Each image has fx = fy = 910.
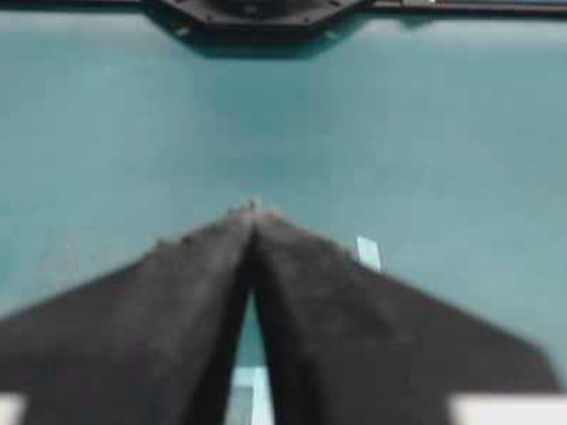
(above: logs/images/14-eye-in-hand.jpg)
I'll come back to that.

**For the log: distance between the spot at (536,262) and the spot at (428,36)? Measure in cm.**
Around 31 cm

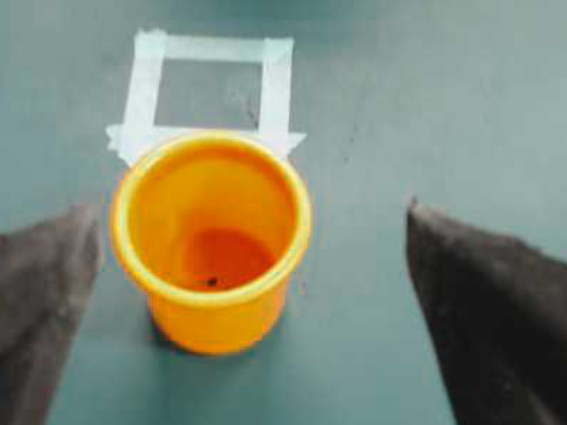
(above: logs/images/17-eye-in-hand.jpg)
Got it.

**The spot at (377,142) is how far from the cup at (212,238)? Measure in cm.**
Around 8 cm

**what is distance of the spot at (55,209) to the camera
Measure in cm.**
Around 33 cm

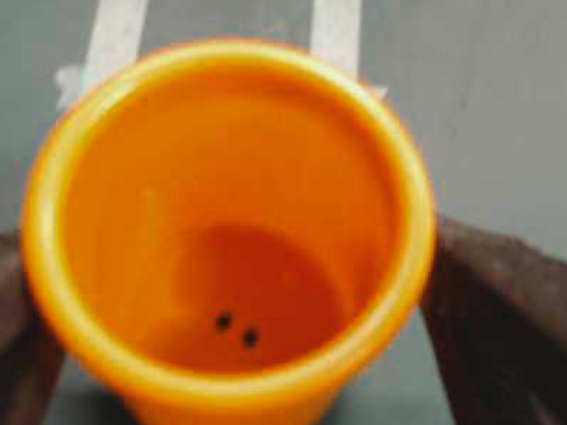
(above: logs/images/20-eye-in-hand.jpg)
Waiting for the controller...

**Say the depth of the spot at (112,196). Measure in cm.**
Around 14 cm

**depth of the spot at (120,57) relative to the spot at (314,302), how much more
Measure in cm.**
Around 5 cm

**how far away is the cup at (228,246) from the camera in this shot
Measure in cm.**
Around 17 cm

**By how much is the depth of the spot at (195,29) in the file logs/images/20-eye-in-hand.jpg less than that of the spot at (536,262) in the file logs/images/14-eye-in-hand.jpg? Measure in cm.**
34 cm

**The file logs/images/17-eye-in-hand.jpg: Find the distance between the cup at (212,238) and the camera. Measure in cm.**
Around 32 cm

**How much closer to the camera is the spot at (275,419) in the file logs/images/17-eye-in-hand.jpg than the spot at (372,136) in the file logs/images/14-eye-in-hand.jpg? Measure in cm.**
37 cm

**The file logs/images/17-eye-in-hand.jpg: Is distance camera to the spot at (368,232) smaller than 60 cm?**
Yes

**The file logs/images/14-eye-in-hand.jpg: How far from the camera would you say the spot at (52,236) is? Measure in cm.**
Around 56 cm

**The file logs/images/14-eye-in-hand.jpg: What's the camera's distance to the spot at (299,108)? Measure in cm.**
Around 69 cm

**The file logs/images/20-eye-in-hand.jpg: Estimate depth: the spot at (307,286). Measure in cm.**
Around 17 cm

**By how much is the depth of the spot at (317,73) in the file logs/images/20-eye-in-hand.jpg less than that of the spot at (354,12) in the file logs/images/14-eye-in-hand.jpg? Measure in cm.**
66 cm

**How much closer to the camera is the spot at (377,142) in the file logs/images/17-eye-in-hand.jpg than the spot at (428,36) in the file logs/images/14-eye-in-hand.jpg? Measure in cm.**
45 cm

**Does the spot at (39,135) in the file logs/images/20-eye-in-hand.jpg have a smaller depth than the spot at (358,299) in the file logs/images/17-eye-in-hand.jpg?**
Yes

